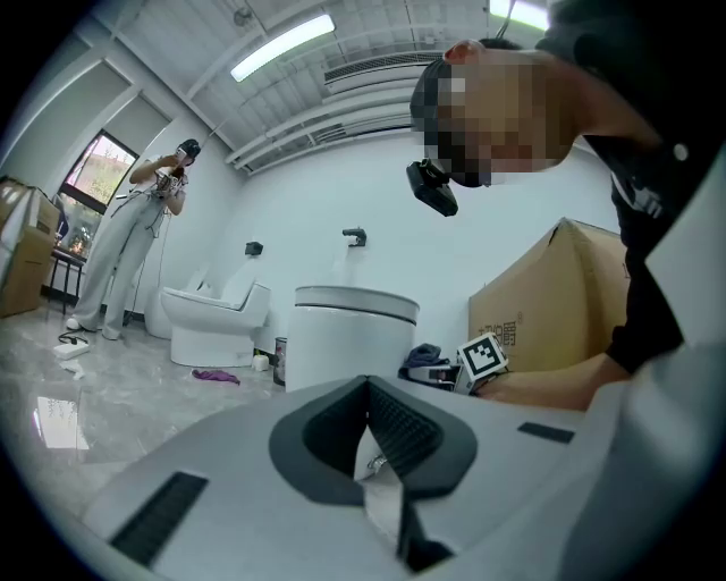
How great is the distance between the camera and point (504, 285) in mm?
510

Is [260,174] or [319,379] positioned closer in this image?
[319,379]

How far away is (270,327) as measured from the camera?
1.313 metres

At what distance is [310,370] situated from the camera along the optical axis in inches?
11.85

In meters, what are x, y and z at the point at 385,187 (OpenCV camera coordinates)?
(0.175, -0.905, 1.350)

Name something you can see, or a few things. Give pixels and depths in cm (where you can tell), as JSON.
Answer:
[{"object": "person", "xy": [141, 244]}, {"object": "toilet", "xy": [345, 336], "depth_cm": 30.2}]

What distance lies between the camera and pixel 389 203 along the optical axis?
1.295m

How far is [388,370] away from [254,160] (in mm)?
3455

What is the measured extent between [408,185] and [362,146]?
892 millimetres

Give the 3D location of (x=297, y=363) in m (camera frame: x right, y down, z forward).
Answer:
(-0.134, 0.143, 0.314)

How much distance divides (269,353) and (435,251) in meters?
1.484

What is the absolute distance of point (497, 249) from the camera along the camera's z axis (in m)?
0.984

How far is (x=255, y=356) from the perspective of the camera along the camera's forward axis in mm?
1046

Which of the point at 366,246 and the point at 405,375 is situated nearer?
the point at 405,375

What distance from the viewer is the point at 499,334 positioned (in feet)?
1.661

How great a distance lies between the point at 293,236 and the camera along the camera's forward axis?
1.489 metres

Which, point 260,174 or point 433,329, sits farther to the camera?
point 260,174

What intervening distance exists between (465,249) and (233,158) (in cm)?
313.5
